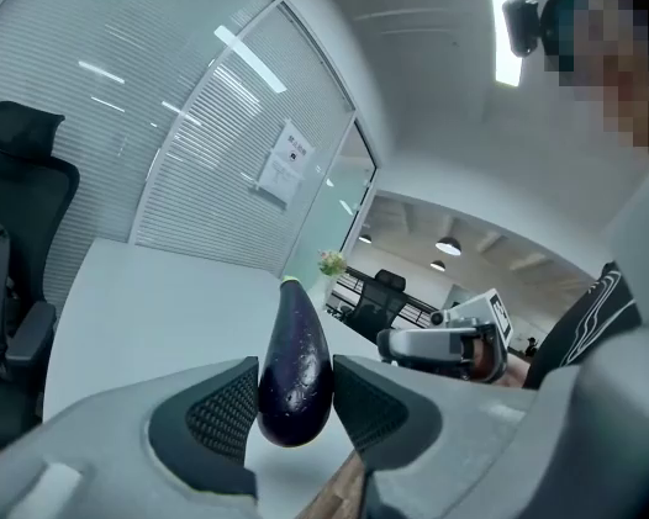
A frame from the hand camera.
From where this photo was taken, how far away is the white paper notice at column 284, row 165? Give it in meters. Looks like 1.16 metres.
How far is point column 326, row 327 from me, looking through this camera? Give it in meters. The camera is 0.79 metres from point column 326, row 327.
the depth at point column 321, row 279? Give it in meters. It's 0.87 metres away.
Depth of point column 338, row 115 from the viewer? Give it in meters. Around 1.41 metres.
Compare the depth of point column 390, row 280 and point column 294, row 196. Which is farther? Point column 390, row 280 is further.
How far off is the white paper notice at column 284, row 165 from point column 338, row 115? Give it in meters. The distance is about 0.79 metres.
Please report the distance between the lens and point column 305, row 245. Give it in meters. Approximately 1.71 metres.
